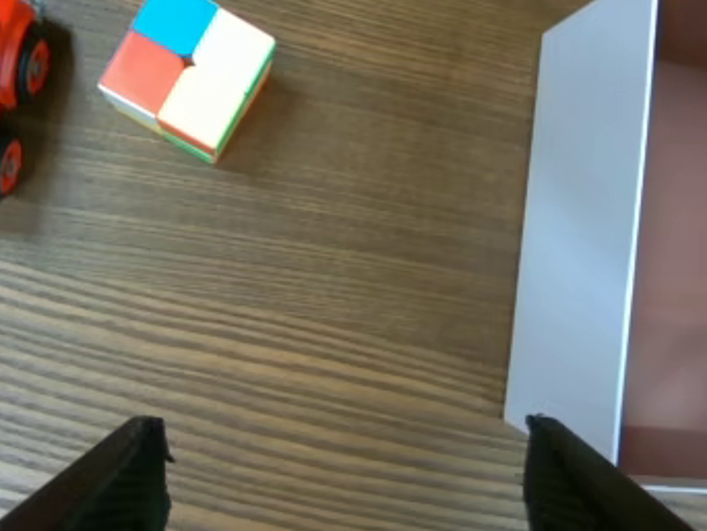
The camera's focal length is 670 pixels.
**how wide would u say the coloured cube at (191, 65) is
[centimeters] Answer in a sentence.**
The real-world width of the coloured cube at (191, 65) is close to 5.0 cm.

